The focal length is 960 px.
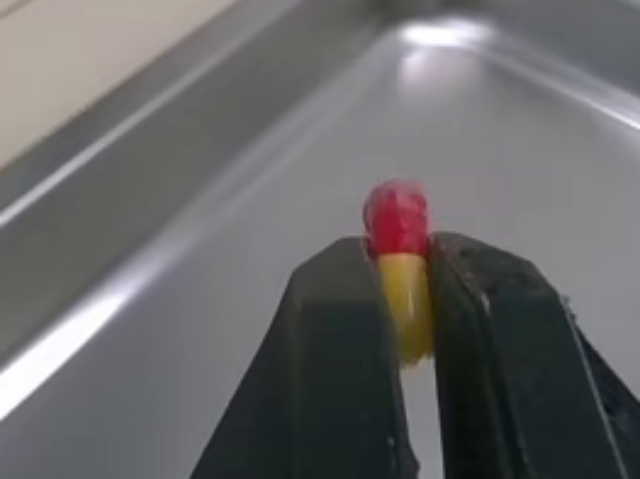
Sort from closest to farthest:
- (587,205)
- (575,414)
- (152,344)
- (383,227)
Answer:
(575,414), (383,227), (152,344), (587,205)

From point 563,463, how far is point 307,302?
0.99 inches

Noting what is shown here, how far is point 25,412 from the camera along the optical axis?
17.9cm

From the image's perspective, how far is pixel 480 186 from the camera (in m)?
0.226

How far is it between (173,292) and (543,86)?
11.6 cm

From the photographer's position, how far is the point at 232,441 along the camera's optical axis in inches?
2.85

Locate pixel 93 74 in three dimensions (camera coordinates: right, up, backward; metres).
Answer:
(-0.056, 0.041, -0.236)

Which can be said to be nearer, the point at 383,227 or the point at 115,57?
the point at 383,227

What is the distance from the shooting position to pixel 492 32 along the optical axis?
0.855 ft

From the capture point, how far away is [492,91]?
0.818 ft

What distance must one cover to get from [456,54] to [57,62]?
0.105m

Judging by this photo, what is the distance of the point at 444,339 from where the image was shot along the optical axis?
8.9 cm

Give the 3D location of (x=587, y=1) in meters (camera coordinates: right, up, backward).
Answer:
(0.071, 0.063, -0.250)

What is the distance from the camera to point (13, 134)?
0.220 meters

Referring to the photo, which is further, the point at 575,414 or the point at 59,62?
the point at 59,62

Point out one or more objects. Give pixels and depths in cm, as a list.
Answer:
- red-yellow capsule (397, 220): 10.5 cm

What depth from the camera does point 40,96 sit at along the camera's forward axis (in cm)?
23.0

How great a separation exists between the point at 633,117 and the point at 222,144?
0.351ft
